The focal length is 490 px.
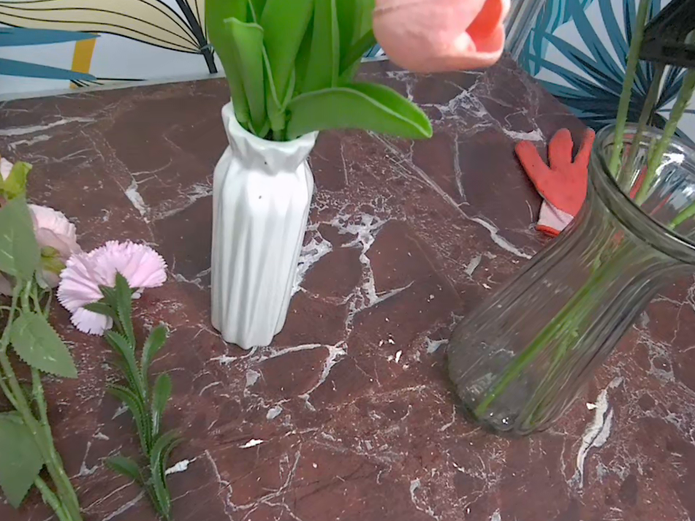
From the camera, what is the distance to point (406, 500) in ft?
1.131

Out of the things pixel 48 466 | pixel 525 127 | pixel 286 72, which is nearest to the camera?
pixel 286 72

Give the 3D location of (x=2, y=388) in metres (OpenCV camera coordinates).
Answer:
(-0.238, 0.083, 0.327)

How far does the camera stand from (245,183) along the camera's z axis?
280 millimetres

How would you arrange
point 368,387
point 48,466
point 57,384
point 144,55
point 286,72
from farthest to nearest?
point 144,55 > point 368,387 > point 57,384 > point 48,466 > point 286,72

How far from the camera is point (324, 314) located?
1.410 feet

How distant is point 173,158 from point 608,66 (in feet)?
2.180

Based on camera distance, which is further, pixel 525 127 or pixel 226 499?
pixel 525 127

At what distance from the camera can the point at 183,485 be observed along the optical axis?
315 millimetres

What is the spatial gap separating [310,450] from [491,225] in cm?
33.0

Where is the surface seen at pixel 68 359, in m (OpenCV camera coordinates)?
(-0.186, 0.063, 0.318)

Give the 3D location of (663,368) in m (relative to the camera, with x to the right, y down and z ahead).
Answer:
(0.315, 0.103, 0.490)

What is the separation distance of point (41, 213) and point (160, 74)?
311mm

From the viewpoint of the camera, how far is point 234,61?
0.740 ft

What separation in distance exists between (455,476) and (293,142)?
261 millimetres

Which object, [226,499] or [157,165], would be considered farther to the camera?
[157,165]

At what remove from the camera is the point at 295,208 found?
0.968 feet

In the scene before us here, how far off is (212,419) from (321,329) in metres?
0.117

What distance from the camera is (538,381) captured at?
33.7 centimetres

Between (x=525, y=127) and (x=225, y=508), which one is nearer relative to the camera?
(x=225, y=508)

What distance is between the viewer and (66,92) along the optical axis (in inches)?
20.73

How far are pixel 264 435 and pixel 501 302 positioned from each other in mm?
194

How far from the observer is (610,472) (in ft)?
1.317
